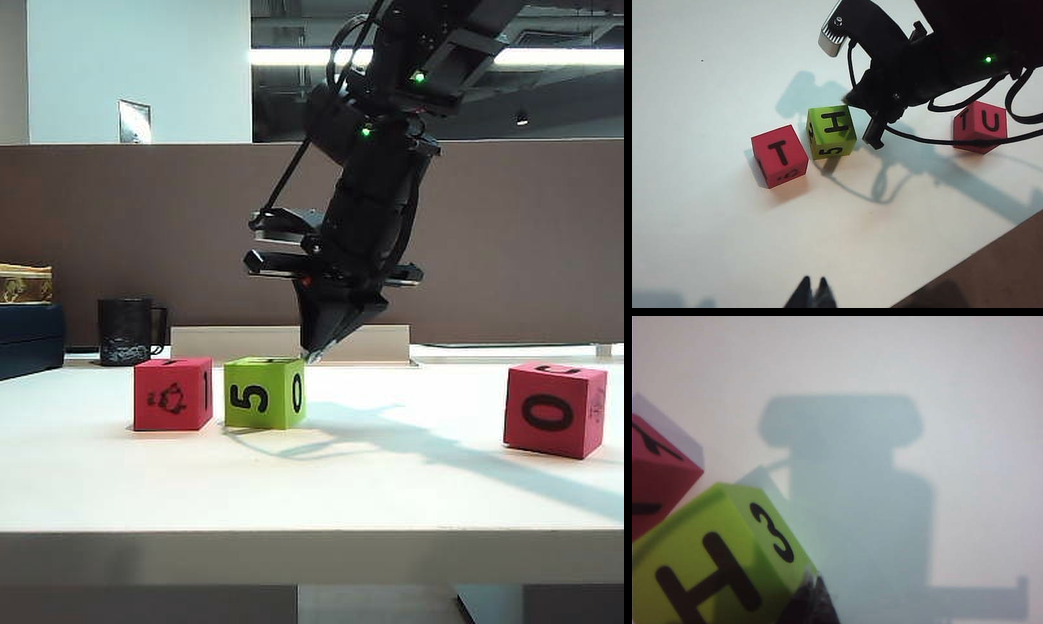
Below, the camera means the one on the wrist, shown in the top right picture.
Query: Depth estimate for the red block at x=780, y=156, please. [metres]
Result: 0.373 metres
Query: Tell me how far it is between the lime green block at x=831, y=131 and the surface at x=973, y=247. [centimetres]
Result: 23.8 centimetres
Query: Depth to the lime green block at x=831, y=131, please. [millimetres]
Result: 397 millimetres
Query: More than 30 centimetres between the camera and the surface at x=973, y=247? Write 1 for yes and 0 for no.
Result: 1
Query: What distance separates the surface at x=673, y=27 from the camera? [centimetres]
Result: 47.9 centimetres
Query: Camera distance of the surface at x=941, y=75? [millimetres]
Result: 287 millimetres
